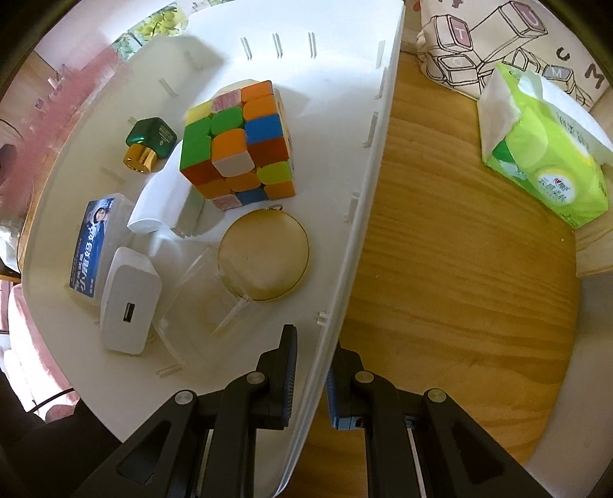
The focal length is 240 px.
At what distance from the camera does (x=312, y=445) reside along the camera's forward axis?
13.1cm

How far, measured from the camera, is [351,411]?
69 mm

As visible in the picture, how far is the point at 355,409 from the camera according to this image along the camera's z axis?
71 millimetres

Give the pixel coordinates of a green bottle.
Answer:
(149,139)

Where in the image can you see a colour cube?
(238,141)

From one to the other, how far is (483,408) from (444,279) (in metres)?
0.11

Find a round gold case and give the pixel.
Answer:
[264, 258]

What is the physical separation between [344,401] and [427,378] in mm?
94

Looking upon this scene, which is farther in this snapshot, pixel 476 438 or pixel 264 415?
pixel 264 415

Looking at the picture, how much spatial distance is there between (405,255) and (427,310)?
3.9 cm

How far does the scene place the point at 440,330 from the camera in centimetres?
13.8

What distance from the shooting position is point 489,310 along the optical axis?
5.29 inches

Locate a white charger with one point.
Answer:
[128, 301]

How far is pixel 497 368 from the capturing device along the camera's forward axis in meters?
0.12

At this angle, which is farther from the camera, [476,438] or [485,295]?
[485,295]

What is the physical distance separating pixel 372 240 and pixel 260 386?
116mm

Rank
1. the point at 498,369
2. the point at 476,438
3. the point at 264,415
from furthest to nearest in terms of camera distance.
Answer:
the point at 498,369, the point at 264,415, the point at 476,438

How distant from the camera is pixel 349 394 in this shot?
0.08 meters

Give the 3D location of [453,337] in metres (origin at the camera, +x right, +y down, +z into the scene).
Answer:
(0.098, 0.047, 0.136)

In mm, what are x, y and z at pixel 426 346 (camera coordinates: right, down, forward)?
(77, 51, 137)

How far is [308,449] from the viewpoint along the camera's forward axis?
0.13m
